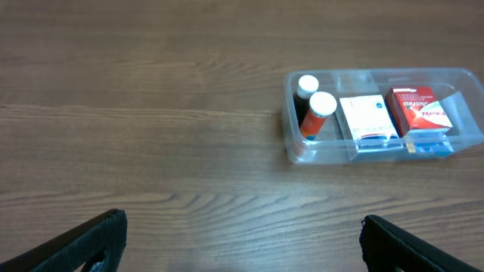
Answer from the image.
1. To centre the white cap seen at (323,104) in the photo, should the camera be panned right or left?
right
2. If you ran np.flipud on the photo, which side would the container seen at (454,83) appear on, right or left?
right
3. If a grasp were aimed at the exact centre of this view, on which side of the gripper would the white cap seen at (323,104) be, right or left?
right
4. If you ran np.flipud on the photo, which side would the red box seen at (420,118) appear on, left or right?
right
